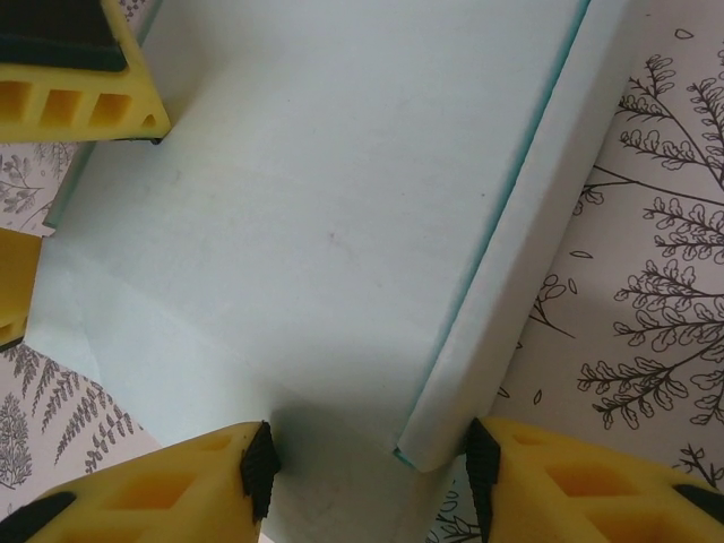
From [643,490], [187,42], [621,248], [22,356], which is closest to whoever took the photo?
[643,490]

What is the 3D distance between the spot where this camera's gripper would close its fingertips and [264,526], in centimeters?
3.3

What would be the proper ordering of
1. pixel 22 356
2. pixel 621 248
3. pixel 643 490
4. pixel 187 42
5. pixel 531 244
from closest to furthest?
1. pixel 643 490
2. pixel 531 244
3. pixel 621 248
4. pixel 187 42
5. pixel 22 356

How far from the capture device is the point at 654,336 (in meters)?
0.095

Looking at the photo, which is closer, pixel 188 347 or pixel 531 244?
pixel 531 244

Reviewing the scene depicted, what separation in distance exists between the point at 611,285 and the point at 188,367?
104 millimetres

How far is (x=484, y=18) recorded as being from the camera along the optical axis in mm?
88

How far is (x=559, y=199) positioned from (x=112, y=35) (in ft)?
0.334

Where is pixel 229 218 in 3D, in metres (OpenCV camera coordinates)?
(-0.033, -0.013, 0.108)

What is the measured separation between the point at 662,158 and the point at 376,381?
85mm

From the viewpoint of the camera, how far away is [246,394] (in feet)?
0.327

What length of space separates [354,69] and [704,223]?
0.278 feet

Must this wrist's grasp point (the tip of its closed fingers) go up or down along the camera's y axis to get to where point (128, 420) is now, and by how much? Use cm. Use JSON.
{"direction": "down", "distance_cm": 2.1}

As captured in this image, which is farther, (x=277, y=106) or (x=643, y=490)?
(x=277, y=106)

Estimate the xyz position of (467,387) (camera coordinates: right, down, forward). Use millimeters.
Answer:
(19, 21, 81)

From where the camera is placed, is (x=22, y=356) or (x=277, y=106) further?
(x=22, y=356)

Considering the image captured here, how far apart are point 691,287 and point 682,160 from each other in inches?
1.19

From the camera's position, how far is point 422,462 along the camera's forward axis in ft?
0.259

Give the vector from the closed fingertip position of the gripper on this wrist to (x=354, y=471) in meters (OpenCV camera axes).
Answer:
(-0.003, 0.003, -0.008)

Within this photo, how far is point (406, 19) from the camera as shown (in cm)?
9.6

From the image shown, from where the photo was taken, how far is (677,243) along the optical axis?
0.320 ft

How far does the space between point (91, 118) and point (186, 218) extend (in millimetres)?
31

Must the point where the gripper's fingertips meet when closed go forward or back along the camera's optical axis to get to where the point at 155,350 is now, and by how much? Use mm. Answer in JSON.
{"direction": "forward", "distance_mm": 24}

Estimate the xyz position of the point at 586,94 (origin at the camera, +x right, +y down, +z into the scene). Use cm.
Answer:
(4.0, -3.2, 7.9)

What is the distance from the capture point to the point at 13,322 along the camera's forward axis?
15.3 centimetres

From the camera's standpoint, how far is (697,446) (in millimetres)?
87

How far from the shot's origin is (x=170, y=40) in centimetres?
13.4
